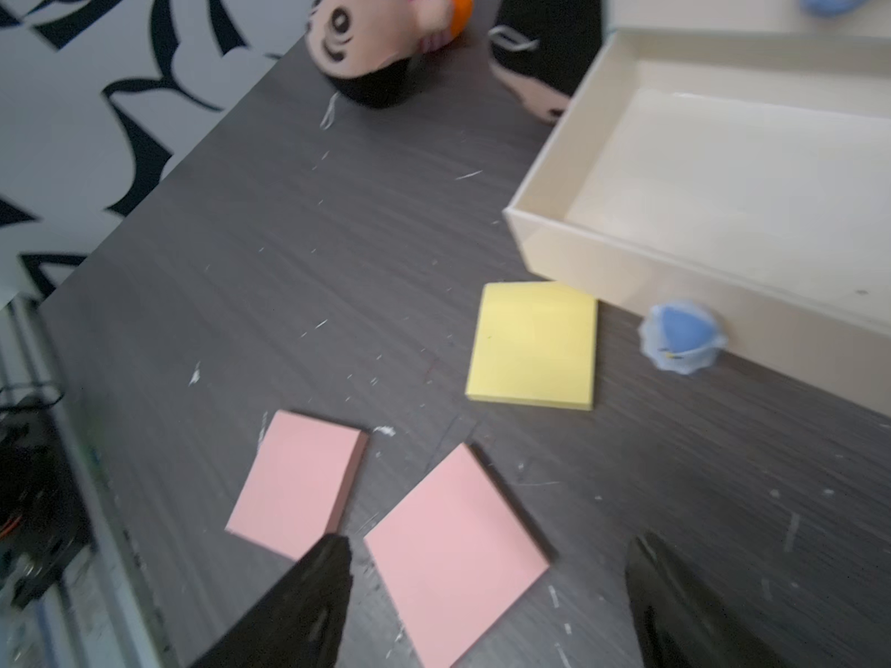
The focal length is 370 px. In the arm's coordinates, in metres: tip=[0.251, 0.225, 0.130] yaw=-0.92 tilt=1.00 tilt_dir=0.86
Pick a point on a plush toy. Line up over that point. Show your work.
Plush toy: pixel (364, 35)
Going straight down, the gripper lands at: (568, 554)
Offset right in the image ~ -0.145 m
Offset up in the image ~ 0.397 m
Image right, in the arm's axes = (cos(yaw), sin(yaw)) = (cos(-0.92), sin(-0.92)) = (0.606, -0.796)
Image up, in the arm's axes = (-sin(yaw), cos(yaw)) = (0.796, 0.606)
Move = offset right * image right + offset up * image up = -0.145 * (0.606, -0.796) + 0.397 * (0.796, 0.606) = (0.228, 0.356) m
Goal = tip + move = (0.251, 0.225) + (0.228, 0.356) = (0.479, 0.581) m
Length of the move = sqrt(0.228**2 + 0.356**2) = 0.423 m
Lined up to begin with (within 0.02 m)? 0.423 >= 0.02, so no
